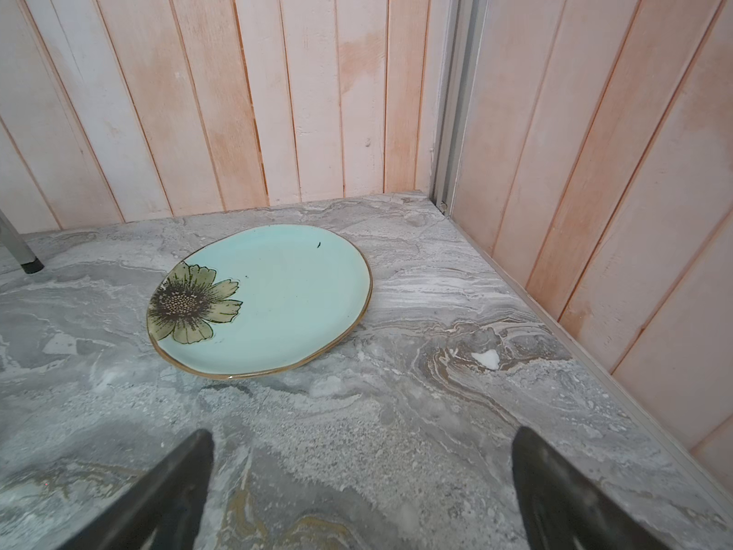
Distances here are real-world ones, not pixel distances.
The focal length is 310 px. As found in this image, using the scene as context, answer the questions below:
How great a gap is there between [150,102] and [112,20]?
0.255 feet

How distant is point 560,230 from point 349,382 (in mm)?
246

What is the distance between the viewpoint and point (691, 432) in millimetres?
219

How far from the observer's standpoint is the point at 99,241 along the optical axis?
39.4 centimetres

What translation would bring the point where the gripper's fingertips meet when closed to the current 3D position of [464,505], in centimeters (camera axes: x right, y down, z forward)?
(5.6, 7.3, 8.1)

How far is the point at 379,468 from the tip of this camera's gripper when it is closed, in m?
0.114

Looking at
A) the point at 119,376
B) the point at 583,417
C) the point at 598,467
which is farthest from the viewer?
the point at 119,376

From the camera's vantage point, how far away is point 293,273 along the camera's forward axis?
343 mm

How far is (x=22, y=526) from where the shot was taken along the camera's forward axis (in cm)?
16.9

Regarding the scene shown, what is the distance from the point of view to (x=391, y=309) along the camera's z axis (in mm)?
299

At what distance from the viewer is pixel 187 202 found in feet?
1.454

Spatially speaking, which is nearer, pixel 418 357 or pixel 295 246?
pixel 418 357

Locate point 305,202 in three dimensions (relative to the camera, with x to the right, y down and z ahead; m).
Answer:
(-0.096, -0.106, 0.478)

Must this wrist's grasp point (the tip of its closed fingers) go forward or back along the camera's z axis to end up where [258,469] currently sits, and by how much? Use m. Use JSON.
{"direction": "forward", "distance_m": 0.095}

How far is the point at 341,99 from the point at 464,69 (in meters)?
0.164

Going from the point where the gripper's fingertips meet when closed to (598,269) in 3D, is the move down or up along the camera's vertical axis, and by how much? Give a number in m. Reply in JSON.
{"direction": "up", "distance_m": 0.054}

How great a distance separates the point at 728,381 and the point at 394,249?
285 millimetres

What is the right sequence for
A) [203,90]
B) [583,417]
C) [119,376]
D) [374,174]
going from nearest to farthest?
[583,417]
[119,376]
[203,90]
[374,174]

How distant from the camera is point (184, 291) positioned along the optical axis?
0.296 metres

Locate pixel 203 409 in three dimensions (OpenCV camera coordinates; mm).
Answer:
(-118, 90, 222)

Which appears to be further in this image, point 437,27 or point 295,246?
point 437,27

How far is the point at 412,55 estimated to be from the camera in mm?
404

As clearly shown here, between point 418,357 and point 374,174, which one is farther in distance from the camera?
point 374,174

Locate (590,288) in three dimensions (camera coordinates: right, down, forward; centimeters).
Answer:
(20.3, 1.2, 28.0)

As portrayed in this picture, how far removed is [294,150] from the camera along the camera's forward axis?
44.0cm

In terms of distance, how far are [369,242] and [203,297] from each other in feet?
0.650

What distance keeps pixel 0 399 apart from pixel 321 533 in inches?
10.14
